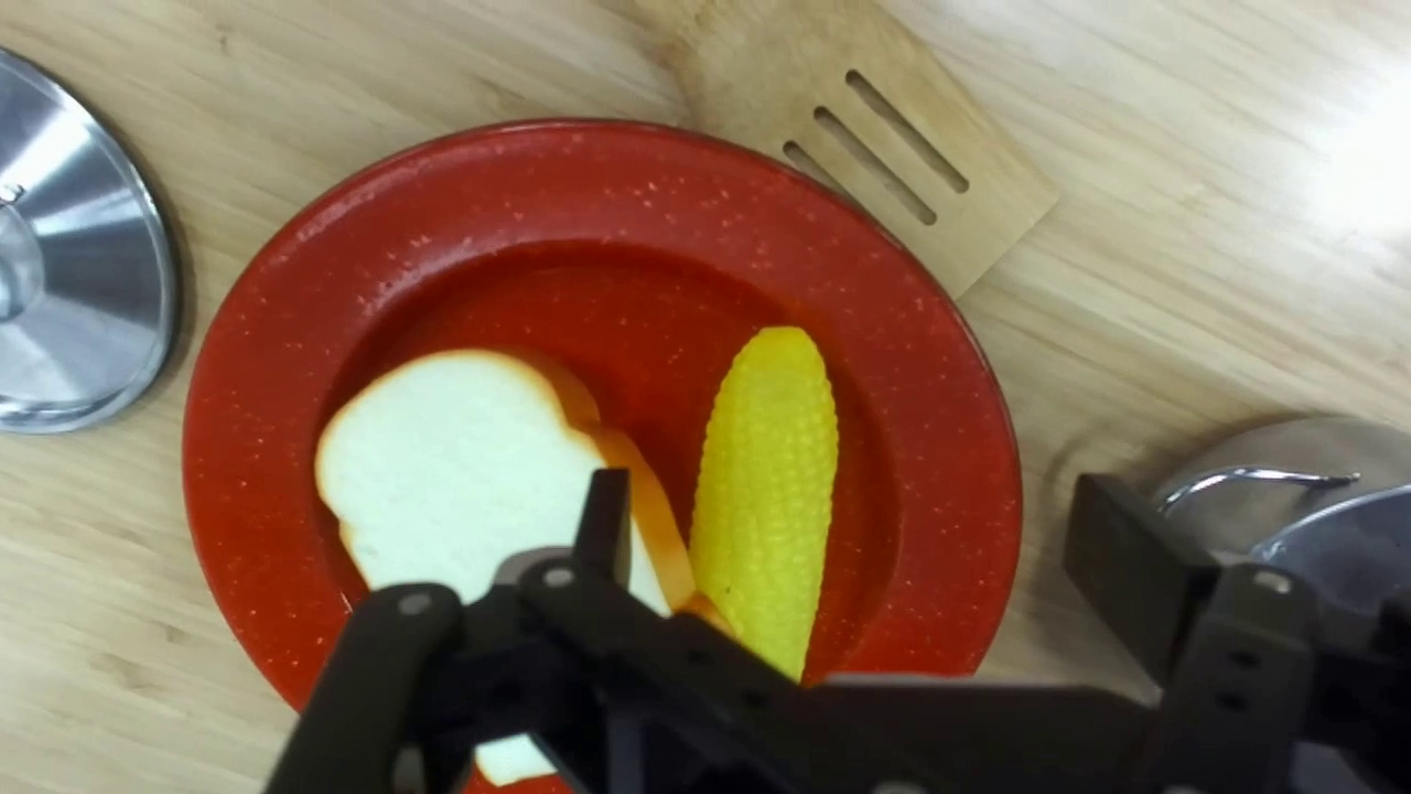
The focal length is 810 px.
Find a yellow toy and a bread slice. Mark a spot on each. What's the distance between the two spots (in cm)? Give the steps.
Yellow toy: at (766, 486), depth: about 23.0 cm
Bread slice: at (463, 463), depth: about 23.6 cm
Difference across the image: about 8.8 cm
Depth difference = 23.6 - 23.0 = 0.6 cm
Distance = sqrt(difference across the image^2 + depth difference^2) = sqrt(8.8^2 + 0.6^2) = 8.8 cm
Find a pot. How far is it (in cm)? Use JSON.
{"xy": [1312, 441], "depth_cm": 23.6}
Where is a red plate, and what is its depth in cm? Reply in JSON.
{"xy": [959, 529], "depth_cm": 25.2}
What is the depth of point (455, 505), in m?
0.24
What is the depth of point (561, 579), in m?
0.11
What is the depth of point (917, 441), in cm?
24.2
